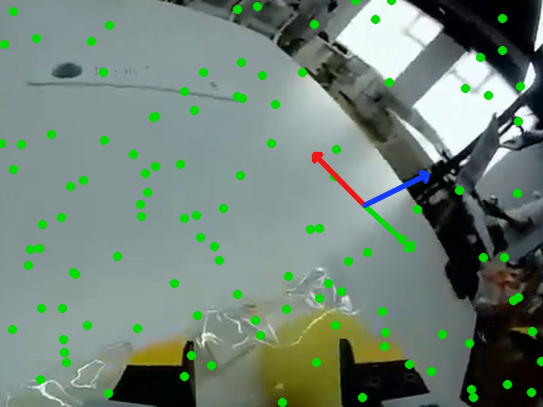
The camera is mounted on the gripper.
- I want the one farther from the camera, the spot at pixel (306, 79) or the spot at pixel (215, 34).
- the spot at pixel (306, 79)
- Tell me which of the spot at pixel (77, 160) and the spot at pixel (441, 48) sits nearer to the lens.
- the spot at pixel (77, 160)
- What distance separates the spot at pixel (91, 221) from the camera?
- 14.5 centimetres
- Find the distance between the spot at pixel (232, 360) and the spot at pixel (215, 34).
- 68.5 centimetres
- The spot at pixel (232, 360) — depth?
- 14.5 centimetres
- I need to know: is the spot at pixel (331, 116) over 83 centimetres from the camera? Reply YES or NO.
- NO
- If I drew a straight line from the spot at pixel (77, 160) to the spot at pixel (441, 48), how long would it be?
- 538.8 centimetres
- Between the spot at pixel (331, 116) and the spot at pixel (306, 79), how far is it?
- 19.3 centimetres
